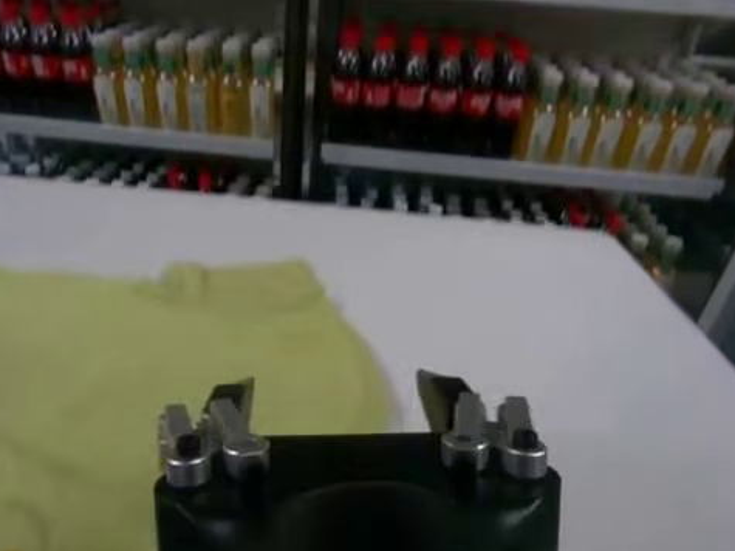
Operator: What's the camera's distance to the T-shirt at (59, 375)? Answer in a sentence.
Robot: The depth at the T-shirt at (59, 375) is 0.388m.
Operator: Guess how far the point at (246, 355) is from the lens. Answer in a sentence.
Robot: As far as I can tell, the point at (246, 355) is 0.436m from the camera.
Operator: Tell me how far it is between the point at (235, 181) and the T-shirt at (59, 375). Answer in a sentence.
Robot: The vector from the point at (235, 181) to the T-shirt at (59, 375) has a length of 1.006m.
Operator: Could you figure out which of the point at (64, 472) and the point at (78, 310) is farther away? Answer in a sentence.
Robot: Out of the point at (64, 472) and the point at (78, 310), the one further from the camera is the point at (78, 310).
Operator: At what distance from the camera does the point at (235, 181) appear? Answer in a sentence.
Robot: In camera coordinates, the point at (235, 181) has a depth of 1.334m.
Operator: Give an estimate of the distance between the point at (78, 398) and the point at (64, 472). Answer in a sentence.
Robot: From the point at (78, 398) to the point at (64, 472) it is 0.068m.
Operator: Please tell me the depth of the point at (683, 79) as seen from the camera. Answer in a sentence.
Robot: Along the camera's viewing axis, the point at (683, 79) is 1.151m out.
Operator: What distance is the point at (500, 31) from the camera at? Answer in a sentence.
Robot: Along the camera's viewing axis, the point at (500, 31) is 1.293m out.
